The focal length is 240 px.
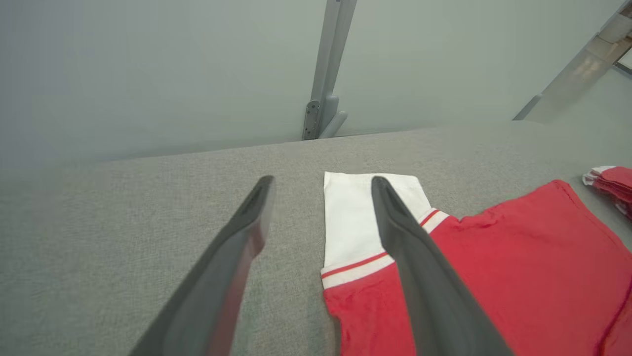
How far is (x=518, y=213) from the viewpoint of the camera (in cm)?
30.9

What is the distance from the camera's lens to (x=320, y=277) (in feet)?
0.721

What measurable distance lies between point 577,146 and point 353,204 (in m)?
0.586

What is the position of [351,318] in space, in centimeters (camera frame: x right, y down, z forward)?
(2.8, 12.2, 19.5)

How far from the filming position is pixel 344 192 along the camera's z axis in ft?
0.939

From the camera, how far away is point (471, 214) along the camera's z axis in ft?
0.980

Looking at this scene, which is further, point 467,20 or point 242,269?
point 467,20

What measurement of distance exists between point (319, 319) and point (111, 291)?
17.2 centimetres

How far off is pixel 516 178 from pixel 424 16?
16.91 inches

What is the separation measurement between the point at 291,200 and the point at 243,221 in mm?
193

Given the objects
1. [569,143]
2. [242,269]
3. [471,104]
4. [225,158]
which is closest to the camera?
[242,269]

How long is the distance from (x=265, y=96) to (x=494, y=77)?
0.783 metres

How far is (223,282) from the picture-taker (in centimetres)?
6.3

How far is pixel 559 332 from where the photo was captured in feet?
0.723

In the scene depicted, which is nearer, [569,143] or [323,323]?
[323,323]

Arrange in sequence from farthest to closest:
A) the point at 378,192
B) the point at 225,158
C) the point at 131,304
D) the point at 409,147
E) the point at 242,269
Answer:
1. the point at 409,147
2. the point at 225,158
3. the point at 131,304
4. the point at 378,192
5. the point at 242,269

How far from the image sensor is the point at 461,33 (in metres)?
0.631

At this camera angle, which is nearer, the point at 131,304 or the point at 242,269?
the point at 242,269

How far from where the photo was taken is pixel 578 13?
0.693 meters

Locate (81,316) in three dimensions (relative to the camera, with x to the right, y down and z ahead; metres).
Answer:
(-0.183, 0.114, 0.173)

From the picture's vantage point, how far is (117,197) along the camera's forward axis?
0.806ft

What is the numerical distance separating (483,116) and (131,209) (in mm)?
1173

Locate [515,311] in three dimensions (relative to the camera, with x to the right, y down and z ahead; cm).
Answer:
(19.5, 14.0, 22.6)
